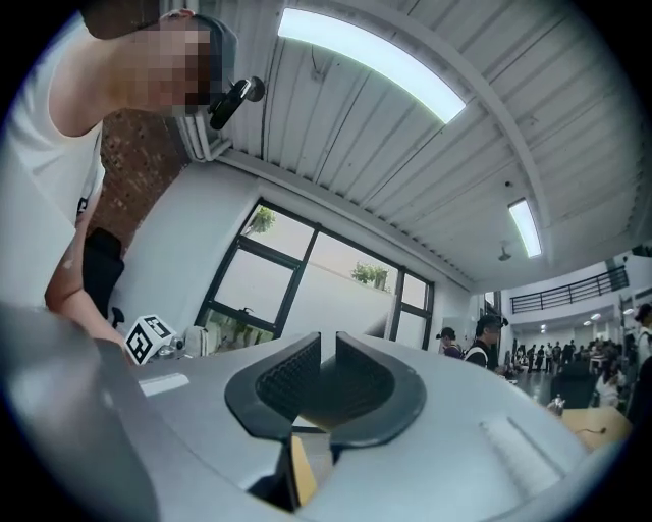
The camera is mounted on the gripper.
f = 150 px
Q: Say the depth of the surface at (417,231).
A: 7.1 feet.
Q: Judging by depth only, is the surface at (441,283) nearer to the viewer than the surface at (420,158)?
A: No.
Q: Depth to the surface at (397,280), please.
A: 8.4 feet.
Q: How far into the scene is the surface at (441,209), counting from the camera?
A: 5.4 feet.
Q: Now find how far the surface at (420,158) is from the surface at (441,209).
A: 2.5 feet.
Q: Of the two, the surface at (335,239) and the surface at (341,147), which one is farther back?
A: The surface at (335,239).
